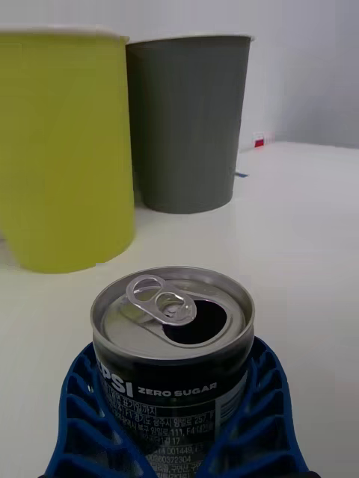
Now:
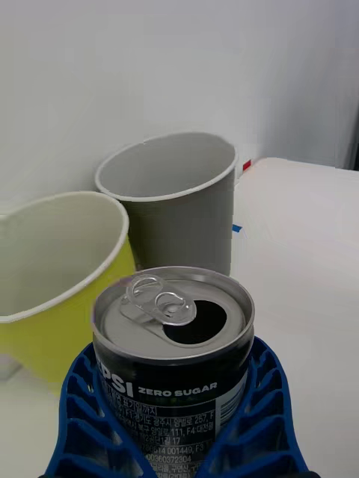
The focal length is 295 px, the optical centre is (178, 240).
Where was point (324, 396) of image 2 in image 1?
[335, 281]
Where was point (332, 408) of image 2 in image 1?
[345, 289]
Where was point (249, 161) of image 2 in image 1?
[262, 140]
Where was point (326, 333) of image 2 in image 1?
[338, 239]
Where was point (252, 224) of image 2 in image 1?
[260, 174]
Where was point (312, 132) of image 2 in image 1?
[326, 140]
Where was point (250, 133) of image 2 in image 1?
[265, 107]
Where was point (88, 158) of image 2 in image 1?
hidden
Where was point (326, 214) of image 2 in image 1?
[340, 170]
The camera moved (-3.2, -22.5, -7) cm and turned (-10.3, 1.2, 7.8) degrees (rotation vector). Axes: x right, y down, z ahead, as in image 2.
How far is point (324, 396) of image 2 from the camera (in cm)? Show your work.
Match in image 1: (335, 281)
Lens distortion: small
Corrected for the turn = (335, 281) rotated by (10.3, -1.2, -7.8) degrees = (327, 207)
Parallax in y = 207 - 396 = -189 px
Pixels from centre = 207 - 240 = -33 px
Depth = (focal length * move down - pixels from centre * move ahead) / parallax = (295 * (-22.5) - (-33) * (-7)) / (-189) = (-6637.5 - 231) / (-189) = -6868.5 / (-189) = 36.3 cm
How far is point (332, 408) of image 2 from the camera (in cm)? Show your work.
Match in image 1: (345, 289)
Lens distortion: small
Corrected for the turn = (345, 289) rotated by (10.3, -1.2, -7.8) degrees = (337, 213)
Parallax in y = 213 - 408 = -195 px
Pixels from centre = 213 - 240 = -27 px
Depth = (focal length * move down - pixels from centre * move ahead) / parallax = (295 * (-22.5) - (-27) * (-7)) / (-195) = (-6637.5 - 189) / (-195) = -6826.5 / (-195) = 35.0 cm
